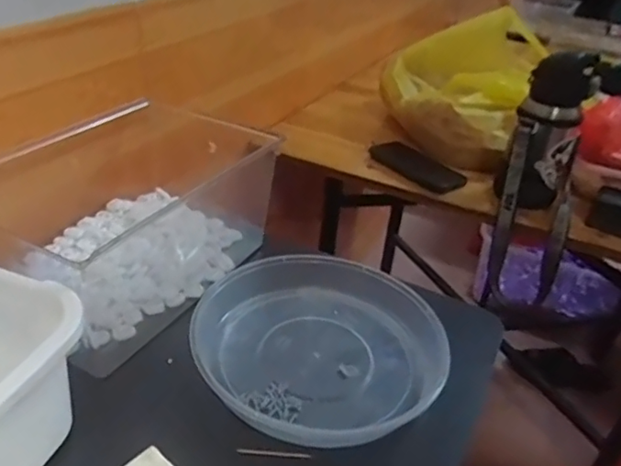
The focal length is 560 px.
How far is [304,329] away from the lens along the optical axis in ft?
1.892

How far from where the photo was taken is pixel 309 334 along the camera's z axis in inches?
22.55

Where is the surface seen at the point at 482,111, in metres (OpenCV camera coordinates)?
(0.298, -0.212, 0.995)

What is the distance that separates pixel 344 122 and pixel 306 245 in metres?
0.294

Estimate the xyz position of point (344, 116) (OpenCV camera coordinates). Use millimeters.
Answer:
(72, -247, 1202)

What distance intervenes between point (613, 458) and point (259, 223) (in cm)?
89.5

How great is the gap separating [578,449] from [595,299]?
1.667ft

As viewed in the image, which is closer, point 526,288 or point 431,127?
point 431,127

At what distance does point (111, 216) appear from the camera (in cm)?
66.5

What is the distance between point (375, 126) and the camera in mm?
1106

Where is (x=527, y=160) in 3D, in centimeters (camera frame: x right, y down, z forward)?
(31.2, -10.5, 82.6)

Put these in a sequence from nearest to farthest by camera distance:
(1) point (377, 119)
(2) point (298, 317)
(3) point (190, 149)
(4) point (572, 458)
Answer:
(2) point (298, 317) < (3) point (190, 149) < (1) point (377, 119) < (4) point (572, 458)

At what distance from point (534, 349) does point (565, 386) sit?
0.167 metres

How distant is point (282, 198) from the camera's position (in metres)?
1.229

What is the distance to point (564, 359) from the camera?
5.688 feet

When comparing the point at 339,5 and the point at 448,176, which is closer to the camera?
the point at 448,176

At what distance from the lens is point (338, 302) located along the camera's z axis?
0.618 meters

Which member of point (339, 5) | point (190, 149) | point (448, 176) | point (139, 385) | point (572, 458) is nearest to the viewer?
point (139, 385)

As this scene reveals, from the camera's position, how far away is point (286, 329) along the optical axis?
1.870ft

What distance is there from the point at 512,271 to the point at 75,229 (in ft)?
5.223

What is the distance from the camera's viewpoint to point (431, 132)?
0.969 metres

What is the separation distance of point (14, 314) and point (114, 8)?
391 mm

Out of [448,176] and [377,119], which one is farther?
[377,119]
